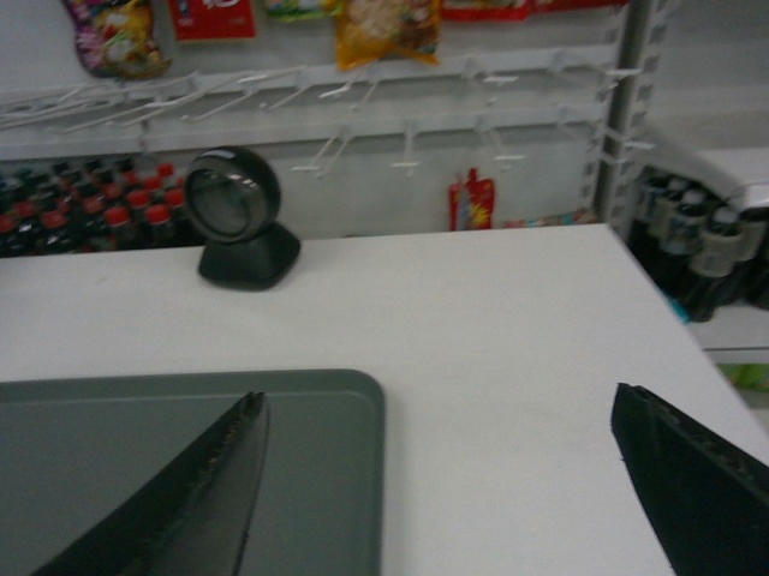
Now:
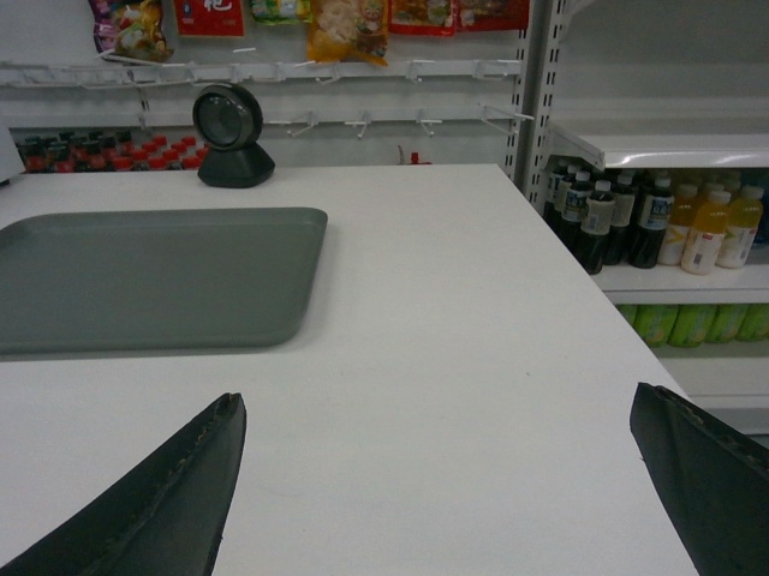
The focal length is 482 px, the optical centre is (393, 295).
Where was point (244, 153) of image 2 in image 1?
[259, 241]
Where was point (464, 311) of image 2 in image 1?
out of view
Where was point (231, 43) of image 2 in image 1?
[241, 46]
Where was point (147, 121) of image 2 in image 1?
[149, 146]
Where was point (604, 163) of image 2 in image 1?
[746, 201]
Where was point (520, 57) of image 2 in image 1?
[611, 39]
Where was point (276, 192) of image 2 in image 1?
[305, 300]
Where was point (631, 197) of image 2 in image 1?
[760, 225]
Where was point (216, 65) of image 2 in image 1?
[226, 74]
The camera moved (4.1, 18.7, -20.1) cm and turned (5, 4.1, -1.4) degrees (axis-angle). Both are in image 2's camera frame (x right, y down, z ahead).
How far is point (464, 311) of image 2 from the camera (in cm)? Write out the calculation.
In image 1: out of view, so can't triangulate
Estimated depth ≈ 40.0 cm
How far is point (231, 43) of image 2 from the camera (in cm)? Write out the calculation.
In image 1: (241, 46)
Lens distortion: small
Without the rotation = (241, 46) rotated by (-5, -4.1, 1.4) degrees = (215, 88)
Shift in y = 88 - 43 = 45 px
Pixels from centre = 88 - 295 = -207 px
Depth = (focal length · move down - pixels from centre · move ahead) / shift = (482 · 18.7 - (-207) · (-20.1)) / 45 = (9013.4 - 4160.7) / 45 = 4852.7 / 45 = 107.8 cm
